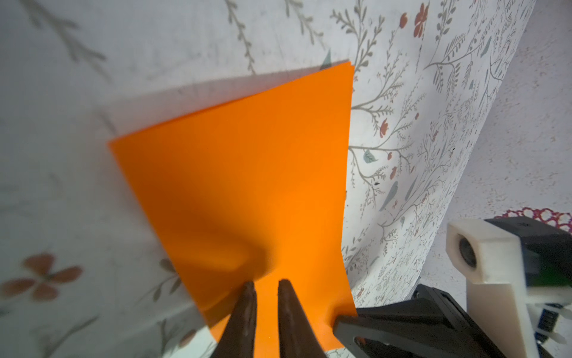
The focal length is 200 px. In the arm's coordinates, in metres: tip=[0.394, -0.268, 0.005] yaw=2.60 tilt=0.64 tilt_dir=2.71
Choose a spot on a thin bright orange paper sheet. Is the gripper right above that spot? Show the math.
Thin bright orange paper sheet: pixel (235, 173)
Spot straight below the gripper: (260, 283)
Error right in the picture ~ -0.010 m
Error up in the picture ~ 0.057 m
Picture right, in the arm's axes = (cos(yaw), sin(yaw)) = (cos(2.60), sin(2.60)) = (-0.857, 0.516)
Picture up, in the arm's axes = (-sin(yaw), cos(yaw)) = (-0.516, -0.857)
Move = error right * picture right + error up * picture up = -0.010 * (-0.857, 0.516) + 0.057 * (-0.516, -0.857) = (-0.021, -0.054) m
New position = tip + move = (0.394, -0.268) + (-0.021, -0.054) = (0.373, -0.322) m
Length of the move = sqrt((-0.021)**2 + (-0.054)**2) = 0.058 m
Lined up (within 0.02 m)? 0.058 >= 0.02, so no
